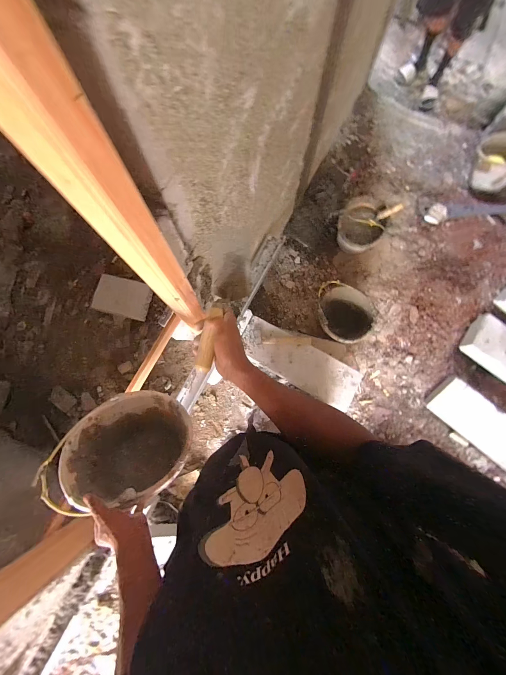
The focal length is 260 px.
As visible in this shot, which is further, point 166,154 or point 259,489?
point 166,154

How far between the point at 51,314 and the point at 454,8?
106.31 inches

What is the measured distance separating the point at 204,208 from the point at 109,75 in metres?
0.306

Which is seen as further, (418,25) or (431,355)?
(418,25)

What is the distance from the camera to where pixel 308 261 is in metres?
1.484

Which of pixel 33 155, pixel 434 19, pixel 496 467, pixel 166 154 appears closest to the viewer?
pixel 33 155

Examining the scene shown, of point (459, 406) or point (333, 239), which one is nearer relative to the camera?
point (459, 406)

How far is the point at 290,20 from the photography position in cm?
53.8

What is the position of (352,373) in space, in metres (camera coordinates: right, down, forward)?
(0.469, 0.170, 1.231)

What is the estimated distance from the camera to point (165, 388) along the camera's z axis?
1347 millimetres

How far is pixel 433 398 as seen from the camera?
1288 millimetres

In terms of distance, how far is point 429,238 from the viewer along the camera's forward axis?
142.6 centimetres

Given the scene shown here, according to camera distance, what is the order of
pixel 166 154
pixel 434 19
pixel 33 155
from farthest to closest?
pixel 434 19 → pixel 166 154 → pixel 33 155

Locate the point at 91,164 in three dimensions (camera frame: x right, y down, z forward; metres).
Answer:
(-0.174, -0.187, 0.282)

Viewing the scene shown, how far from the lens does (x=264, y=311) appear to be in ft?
4.542

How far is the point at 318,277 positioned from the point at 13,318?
1684mm

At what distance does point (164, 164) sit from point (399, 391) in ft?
4.615

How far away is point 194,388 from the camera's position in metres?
1.037

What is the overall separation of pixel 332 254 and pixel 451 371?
0.843 m

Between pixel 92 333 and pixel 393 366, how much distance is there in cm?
160.7

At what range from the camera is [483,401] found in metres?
1.201

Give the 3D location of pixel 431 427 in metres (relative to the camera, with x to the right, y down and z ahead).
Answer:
(0.883, 0.447, 1.290)

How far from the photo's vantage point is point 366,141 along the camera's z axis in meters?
1.583
